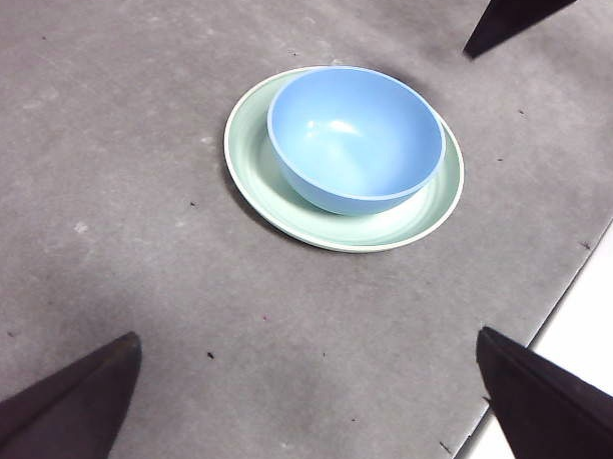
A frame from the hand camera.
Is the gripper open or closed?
The gripper is open.

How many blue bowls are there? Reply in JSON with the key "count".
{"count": 1}

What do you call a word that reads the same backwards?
A palindrome

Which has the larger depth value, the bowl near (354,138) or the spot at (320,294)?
The bowl near (354,138).

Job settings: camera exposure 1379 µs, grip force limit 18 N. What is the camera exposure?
1379 µs

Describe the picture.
A blue bowl sits on a pale green plate on a worn grey surface, with dark gripper fingers at the lower corners.

